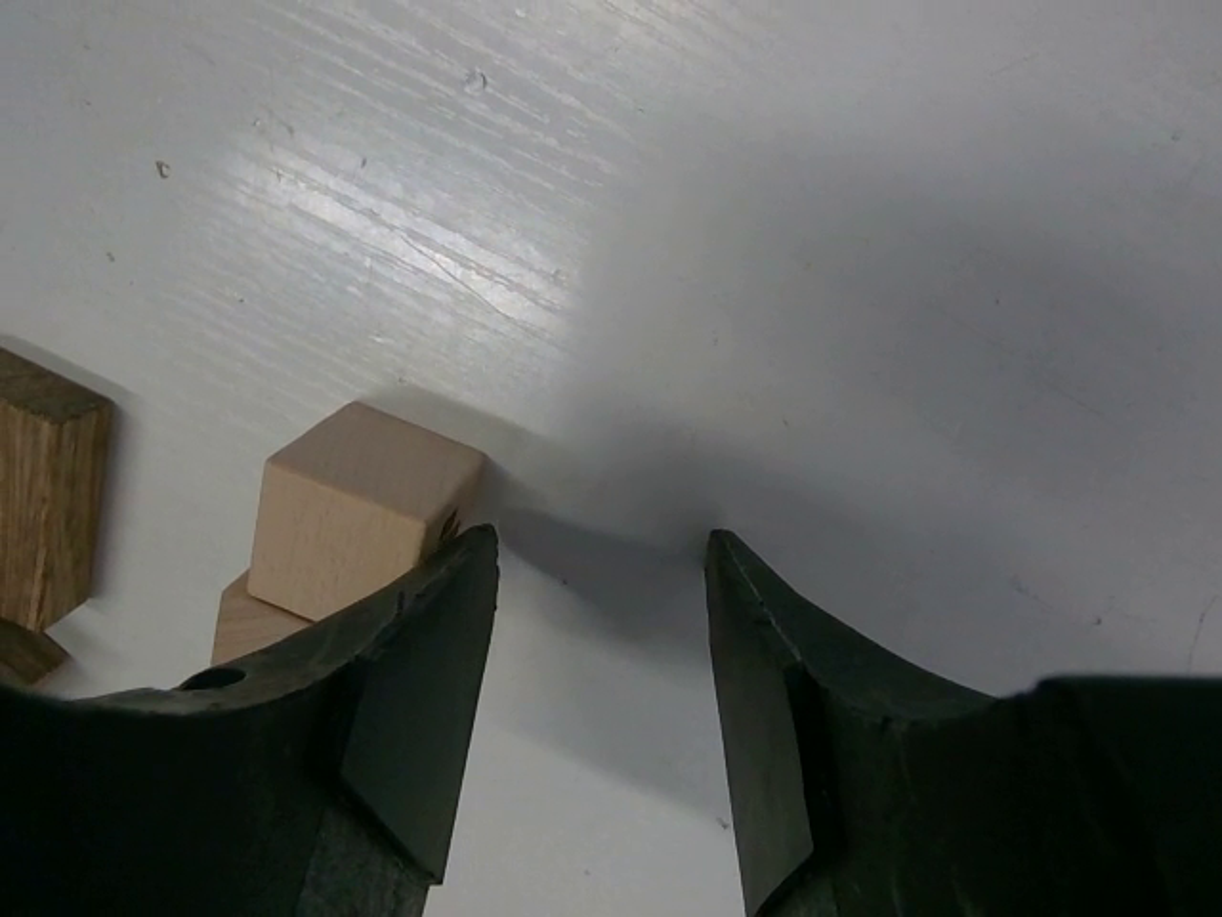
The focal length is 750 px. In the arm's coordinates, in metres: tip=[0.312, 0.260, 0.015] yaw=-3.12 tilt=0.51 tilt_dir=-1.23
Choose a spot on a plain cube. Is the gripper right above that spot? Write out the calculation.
Plain cube: at (371, 488)
Going straight down, the gripper lands at: (603, 536)
Offset right in the picture ≈ -0.035 m
Offset up in the picture ≈ 0.020 m
Picture right, in the arm's axes = (cos(yaw), sin(yaw)) = (cos(-3.12), sin(-3.12)) = (-1.000, -0.022)
Picture up, in the arm's axes = (-sin(yaw), cos(yaw)) = (0.022, -1.000)
Move = offset right · picture right + offset up · picture up = -0.035 · (-1.000, -0.022) + 0.020 · (0.022, -1.000) = (0.035, -0.019) m
Target = tip + move = (0.312, 0.260) + (0.035, -0.019) = (0.347, 0.241) m
Length of the move = √(0.035² + (-0.019)²) = 0.040 m
Lined up (within 0.02 m)? 0.040 ≥ 0.02, so no
